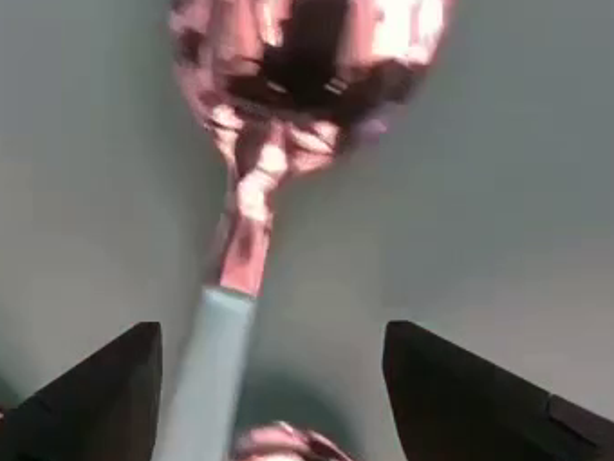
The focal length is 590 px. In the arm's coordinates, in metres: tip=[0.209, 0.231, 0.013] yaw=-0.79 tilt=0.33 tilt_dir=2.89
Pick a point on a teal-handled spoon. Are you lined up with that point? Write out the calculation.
Teal-handled spoon: pixel (235, 241)
Going straight down, the gripper lands at: (303, 306)
Gap right in the image ≈ -0.014 m
Gap up in the image ≈ 0.016 m
Image right, in the arm's axes = (cos(yaw), sin(yaw)) = (cos(-0.79), sin(-0.79)) = (0.704, -0.710)
Image up, in the arm's axes = (-sin(yaw), cos(yaw)) = (0.710, 0.704)
Move = gap right × image right + gap up × image up = -0.014 × (0.704, -0.710) + 0.016 × (0.710, 0.704) = (0.002, 0.021) m
Goal = tip + move = (0.209, 0.231) + (0.002, 0.021) = (0.211, 0.252) m
Distance to move = √(0.002² + 0.021²) = 0.021 m
Lined up (within 0.02 m)? 0.021 ≥ 0.02, so no
